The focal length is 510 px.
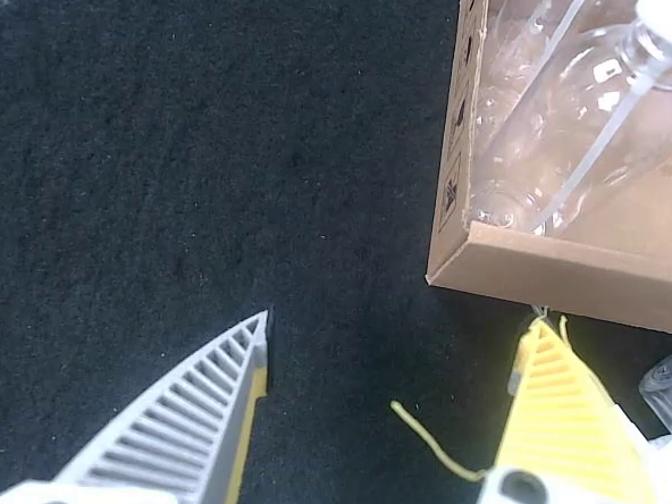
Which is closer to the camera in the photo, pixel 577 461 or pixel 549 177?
pixel 577 461

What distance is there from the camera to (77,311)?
187 mm

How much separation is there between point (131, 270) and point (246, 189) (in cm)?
5.5

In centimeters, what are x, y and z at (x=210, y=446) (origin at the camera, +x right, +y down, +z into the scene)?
(-2.1, 3.2, 8.6)

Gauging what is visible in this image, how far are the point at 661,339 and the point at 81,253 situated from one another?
227mm

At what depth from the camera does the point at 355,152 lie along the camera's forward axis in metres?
0.22

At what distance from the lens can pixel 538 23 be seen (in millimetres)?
248

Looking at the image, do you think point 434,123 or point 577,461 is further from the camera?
point 434,123

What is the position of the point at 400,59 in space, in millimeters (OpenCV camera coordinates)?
(30, -89, 242)

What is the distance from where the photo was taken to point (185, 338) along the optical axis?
0.19 m

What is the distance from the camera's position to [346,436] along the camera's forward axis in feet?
0.59

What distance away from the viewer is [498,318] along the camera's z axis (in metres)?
0.20

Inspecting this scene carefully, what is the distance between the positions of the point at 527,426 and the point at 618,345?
0.13 metres

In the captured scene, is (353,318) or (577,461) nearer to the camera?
(577,461)

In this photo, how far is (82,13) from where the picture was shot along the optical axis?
0.23 m

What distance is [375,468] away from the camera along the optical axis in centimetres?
17.9

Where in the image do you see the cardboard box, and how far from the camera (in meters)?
(568,266), 0.159 meters

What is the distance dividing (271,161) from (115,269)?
0.07m
